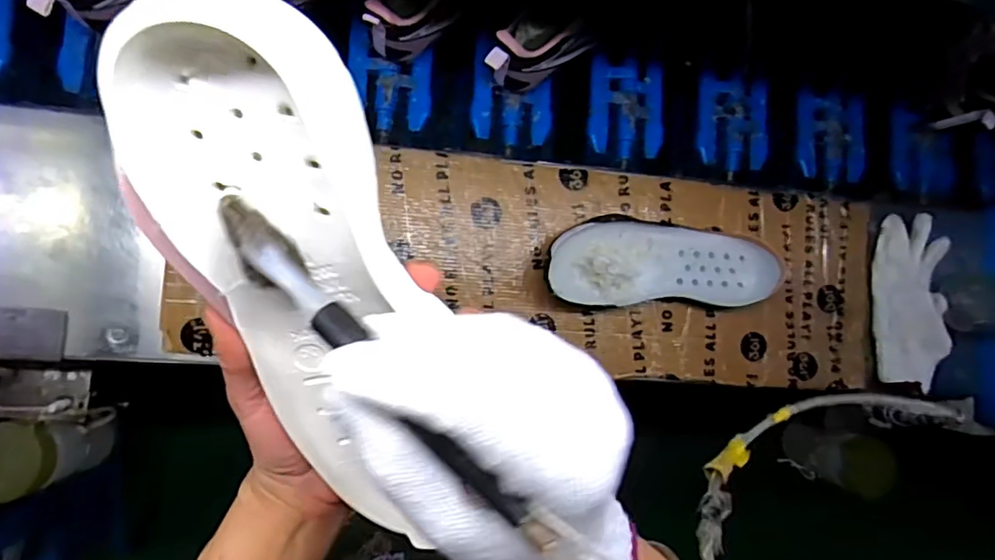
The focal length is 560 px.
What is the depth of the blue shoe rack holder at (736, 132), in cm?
67.4
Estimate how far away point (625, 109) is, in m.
0.640
